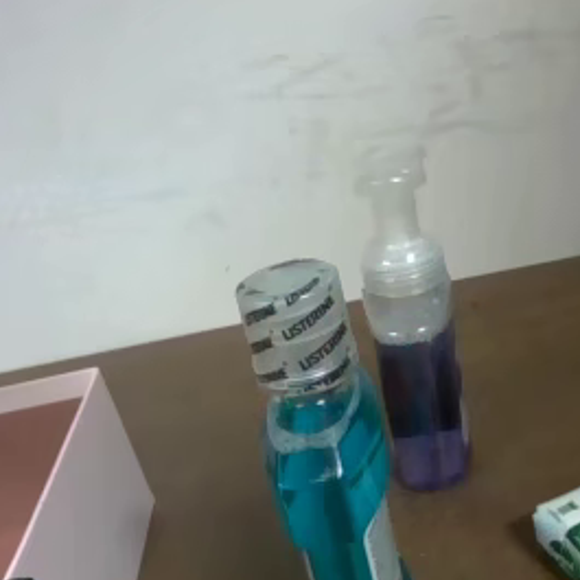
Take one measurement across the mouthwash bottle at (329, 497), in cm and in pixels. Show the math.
Real size ≈ 3.5 cm
Edges: (279, 507), (386, 487)
Size in pixels = √((386 - 279)² + (507 - 487)²) = 109 px
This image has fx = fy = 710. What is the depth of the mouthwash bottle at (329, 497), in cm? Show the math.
Distance from the camera = focal length × real size / size in pixels = 710 × 3.5 / 109 = 22.8 cm
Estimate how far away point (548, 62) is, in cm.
54.6
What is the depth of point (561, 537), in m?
0.304
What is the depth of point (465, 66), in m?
0.544
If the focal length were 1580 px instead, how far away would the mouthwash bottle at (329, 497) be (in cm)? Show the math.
Distance from the camera = focal length × real size / size in pixels = 1580 × 3.5 / 109 = 50.7 cm
